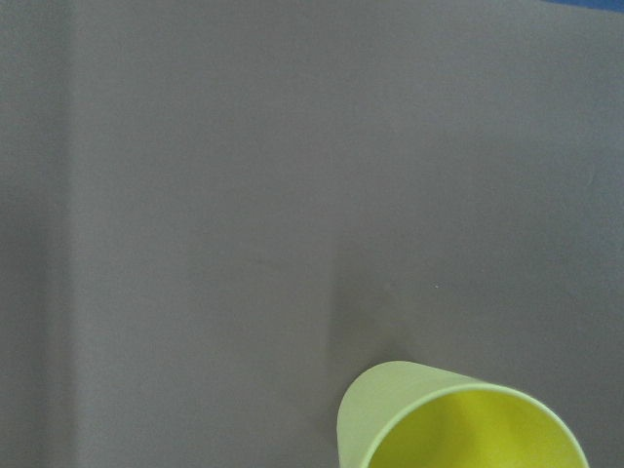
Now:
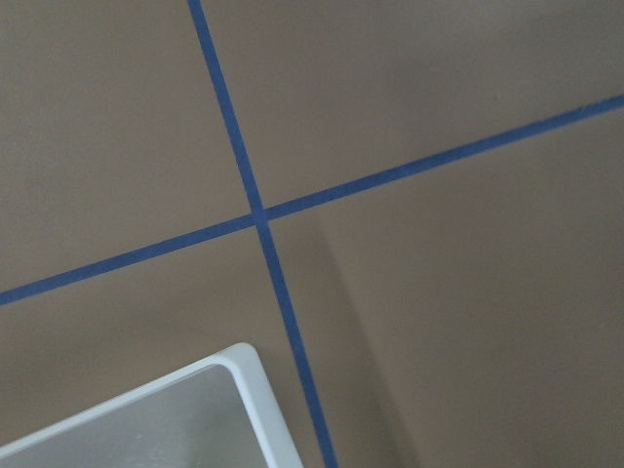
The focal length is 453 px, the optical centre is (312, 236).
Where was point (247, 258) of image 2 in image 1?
out of view
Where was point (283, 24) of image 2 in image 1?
out of view
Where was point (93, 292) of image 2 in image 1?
out of view
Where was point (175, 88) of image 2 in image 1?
out of view
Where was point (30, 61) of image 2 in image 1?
out of view
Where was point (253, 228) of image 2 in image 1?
out of view
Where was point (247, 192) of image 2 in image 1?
out of view
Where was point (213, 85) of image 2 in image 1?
out of view
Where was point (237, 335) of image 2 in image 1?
out of view
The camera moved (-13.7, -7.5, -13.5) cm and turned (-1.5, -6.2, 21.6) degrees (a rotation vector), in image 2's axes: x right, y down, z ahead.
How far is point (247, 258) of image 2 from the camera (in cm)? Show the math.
Match in image 1: out of view, so can't triangulate
Depth ~ 35.4 cm
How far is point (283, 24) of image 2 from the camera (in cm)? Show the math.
Match in image 1: out of view, so can't triangulate
Depth ~ 36.0 cm
